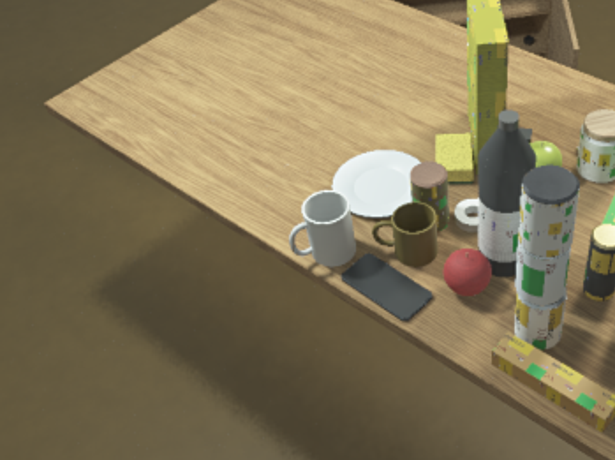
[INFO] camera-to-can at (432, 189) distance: 1.34 metres
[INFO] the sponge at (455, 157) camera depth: 1.49 metres
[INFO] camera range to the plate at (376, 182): 1.53 metres
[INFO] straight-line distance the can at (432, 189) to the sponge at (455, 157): 0.18 metres
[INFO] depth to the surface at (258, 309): 2.58 metres
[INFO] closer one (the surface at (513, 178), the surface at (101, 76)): the surface at (513, 178)
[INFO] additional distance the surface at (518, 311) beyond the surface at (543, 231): 0.16 metres
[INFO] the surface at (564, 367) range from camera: 1.14 metres
